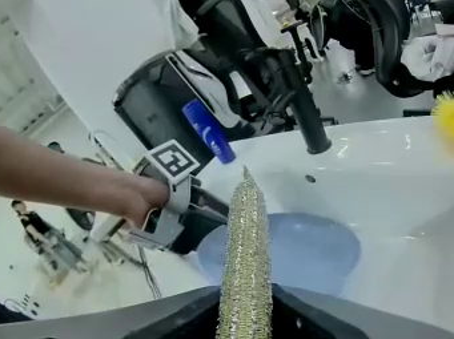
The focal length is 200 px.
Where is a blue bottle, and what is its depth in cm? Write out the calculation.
Location: (204, 122)
Opposite edges: (189, 102), (231, 160)
Apparent span = √((231 - 189)² + (160 - 102)²) = 72 px
Actual span ≈ 17.8 cm
Distance from the camera = focal length × actual span / apparent span = 200 × 17.8 / 72 = 49.4 cm
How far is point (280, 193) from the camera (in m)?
0.400
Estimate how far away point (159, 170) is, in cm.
27.1
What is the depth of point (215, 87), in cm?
154.0
